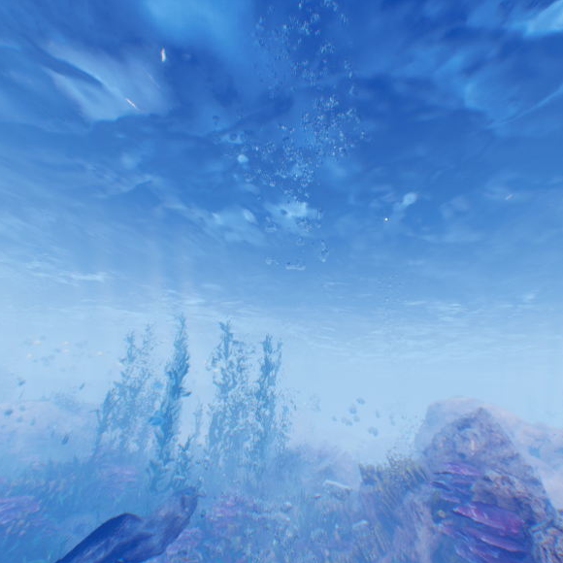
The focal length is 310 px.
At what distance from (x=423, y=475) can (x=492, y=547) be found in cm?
350

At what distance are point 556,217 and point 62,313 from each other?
4558 centimetres

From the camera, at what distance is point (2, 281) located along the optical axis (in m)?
28.0

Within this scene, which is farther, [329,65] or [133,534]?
[329,65]

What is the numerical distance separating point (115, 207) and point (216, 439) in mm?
12181

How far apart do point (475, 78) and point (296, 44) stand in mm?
4720

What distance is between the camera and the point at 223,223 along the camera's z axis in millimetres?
15815

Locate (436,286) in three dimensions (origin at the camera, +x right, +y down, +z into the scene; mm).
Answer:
(10735, 384, 21153)

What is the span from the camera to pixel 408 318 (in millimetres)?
28866

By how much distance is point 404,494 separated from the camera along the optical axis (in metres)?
8.23

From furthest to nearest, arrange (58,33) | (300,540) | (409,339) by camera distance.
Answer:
(409,339) > (300,540) > (58,33)

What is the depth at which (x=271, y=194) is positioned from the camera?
1329 centimetres

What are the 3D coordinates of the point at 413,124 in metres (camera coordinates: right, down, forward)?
(4.08, -4.80, 9.49)

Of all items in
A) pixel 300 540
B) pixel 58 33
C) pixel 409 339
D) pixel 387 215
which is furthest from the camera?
pixel 409 339

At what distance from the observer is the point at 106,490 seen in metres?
12.5

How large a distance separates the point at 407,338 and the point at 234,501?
102 ft

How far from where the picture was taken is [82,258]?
70.8 ft

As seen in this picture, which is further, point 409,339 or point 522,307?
point 409,339

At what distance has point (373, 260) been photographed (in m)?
18.2

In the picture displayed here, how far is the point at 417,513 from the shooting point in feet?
23.6

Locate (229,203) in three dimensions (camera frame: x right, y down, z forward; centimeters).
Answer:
(-231, -351, 1414)

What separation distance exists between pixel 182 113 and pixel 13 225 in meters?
14.5

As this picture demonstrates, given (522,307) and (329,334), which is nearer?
(522,307)
